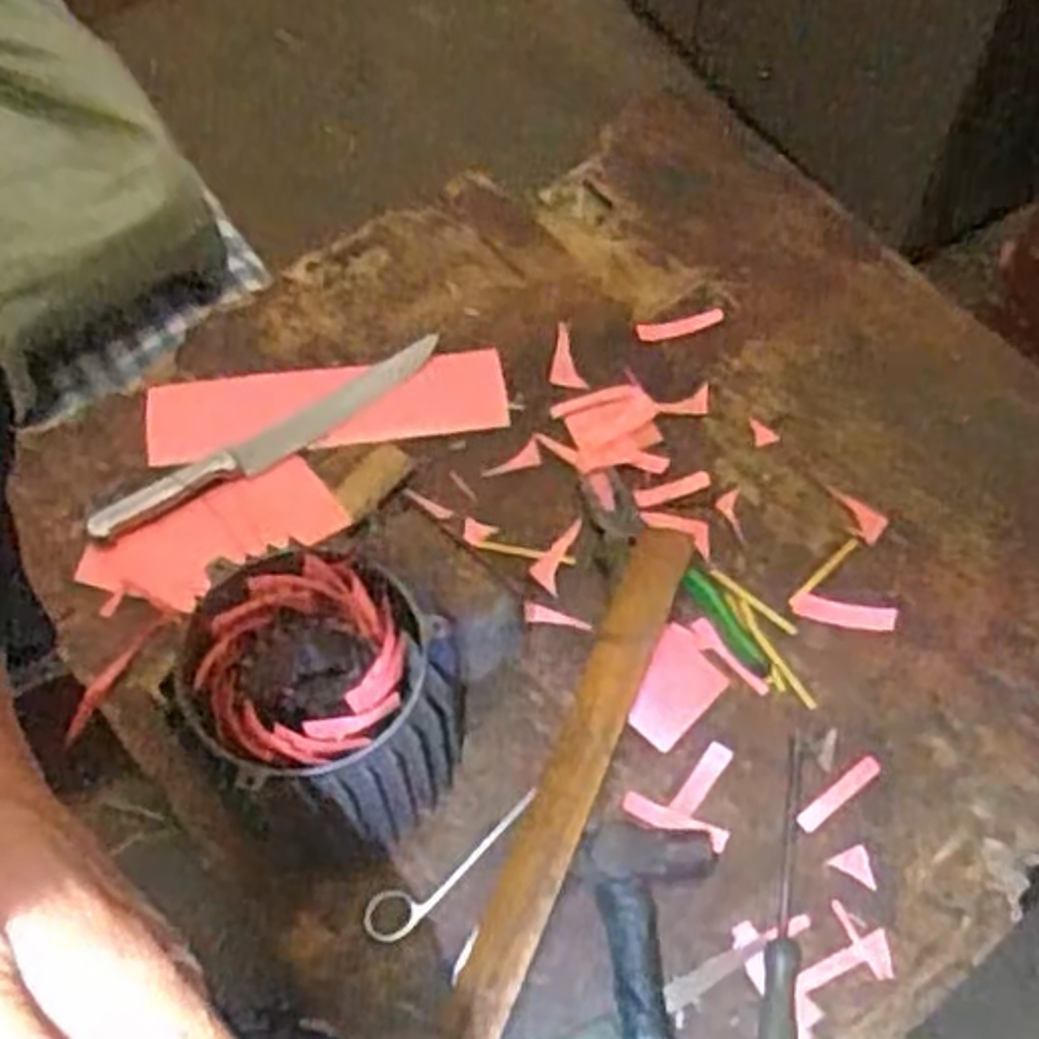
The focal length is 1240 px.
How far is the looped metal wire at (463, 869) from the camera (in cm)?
78.8
